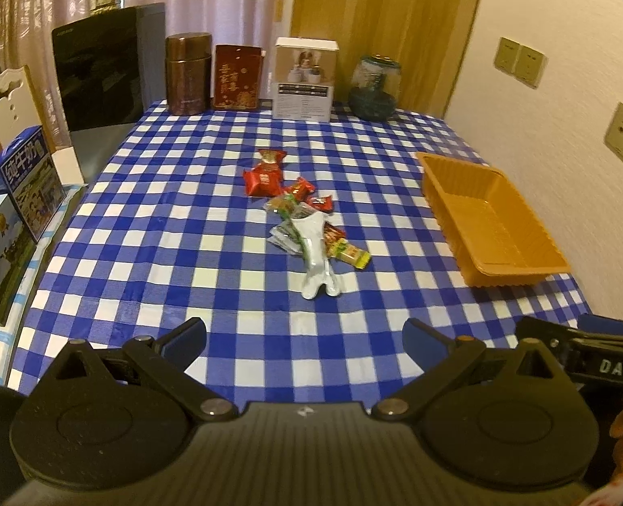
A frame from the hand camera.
- Give me the depth of the yellow-green bar at pixel (x=353, y=256). Use a full sentence.
- The distance from the camera to the yellow-green bar at pixel (x=353, y=256) is 37.2 cm.
- What's the camera's distance to the brown canister at pixel (x=189, y=75)? Use a full sentence.
- The depth of the brown canister at pixel (x=189, y=75) is 54.3 cm.
- I'd like to know the distance between the long silver-white pouch at pixel (x=315, y=254) and the empty orange plastic tray at pixel (x=494, y=230). Use a full sentence.
- The long silver-white pouch at pixel (x=315, y=254) and the empty orange plastic tray at pixel (x=494, y=230) are 34.9 cm apart.
- From this vantage point, how far off is the empty orange plastic tray at pixel (x=494, y=230)? Use a full sentence.
- The camera sees the empty orange plastic tray at pixel (x=494, y=230) at a depth of 47.1 cm.
- Say which is more distant from the camera: the long silver-white pouch at pixel (x=315, y=254) or the red box at pixel (x=236, y=79). Use a full sentence.
- Checking the long silver-white pouch at pixel (x=315, y=254) against the red box at pixel (x=236, y=79), the farther from the camera turns out to be the red box.
- If you measured from the camera, how much farther would the white box at pixel (x=304, y=79) be than the blue-and-white checked cloth at pixel (x=191, y=234)? Use a full sentence.
- Along the optical axis, the white box at pixel (x=304, y=79) lies beyond the blue-and-white checked cloth at pixel (x=191, y=234) by 20.6 cm.
